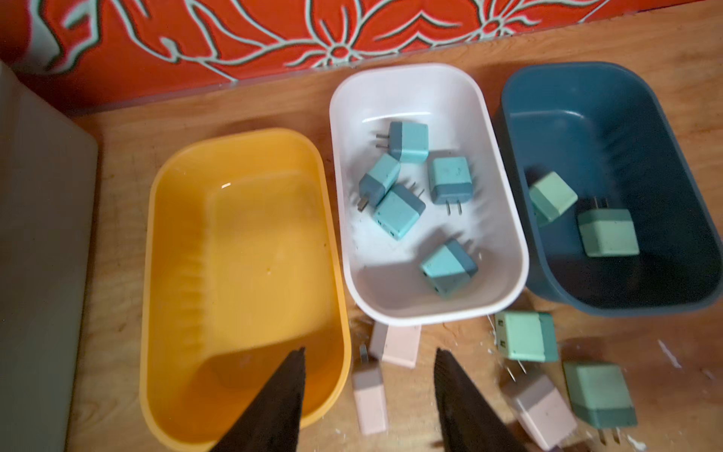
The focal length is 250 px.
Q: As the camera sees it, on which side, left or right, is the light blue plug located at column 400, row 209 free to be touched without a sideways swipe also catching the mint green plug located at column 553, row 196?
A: left
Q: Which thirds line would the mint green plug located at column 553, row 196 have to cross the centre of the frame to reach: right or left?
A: left
